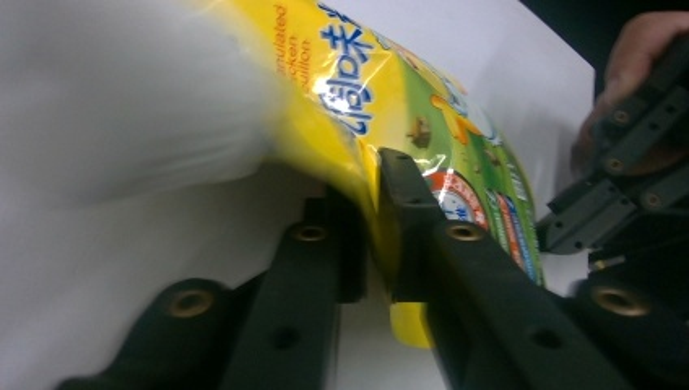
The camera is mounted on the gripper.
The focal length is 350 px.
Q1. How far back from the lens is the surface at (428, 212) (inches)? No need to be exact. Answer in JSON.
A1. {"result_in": 3}

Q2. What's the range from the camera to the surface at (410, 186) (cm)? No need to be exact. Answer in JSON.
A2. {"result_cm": 9}

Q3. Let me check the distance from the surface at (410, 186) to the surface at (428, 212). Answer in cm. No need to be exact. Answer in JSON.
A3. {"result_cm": 1}

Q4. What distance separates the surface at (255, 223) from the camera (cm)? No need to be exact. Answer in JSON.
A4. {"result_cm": 12}

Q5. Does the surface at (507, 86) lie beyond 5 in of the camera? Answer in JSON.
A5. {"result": true}

